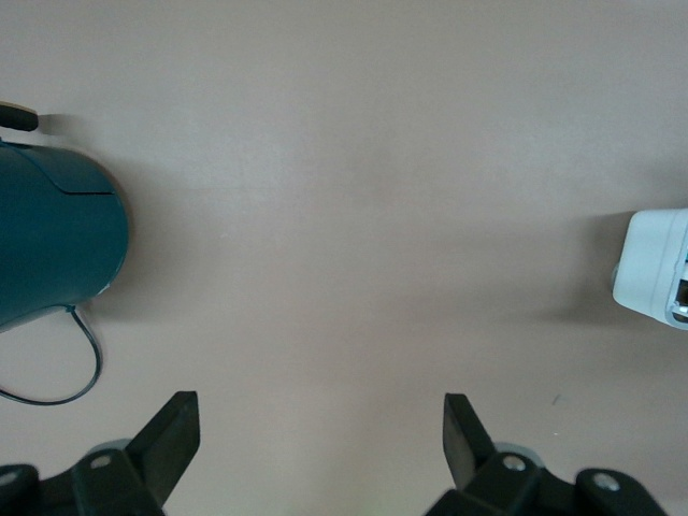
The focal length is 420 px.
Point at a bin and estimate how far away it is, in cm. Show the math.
Pixel: (651, 280)
Opposite edges: (649, 210), (649, 316)
Span in the image = 316 - 210 = 106 px
Real span ≈ 14.6 cm
Distance = focal length * real span / span in the image = 420 * 14.6 / 106 = 57.8 cm
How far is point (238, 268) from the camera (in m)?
0.622
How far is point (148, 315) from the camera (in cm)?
63.6
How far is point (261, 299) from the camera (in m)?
0.629
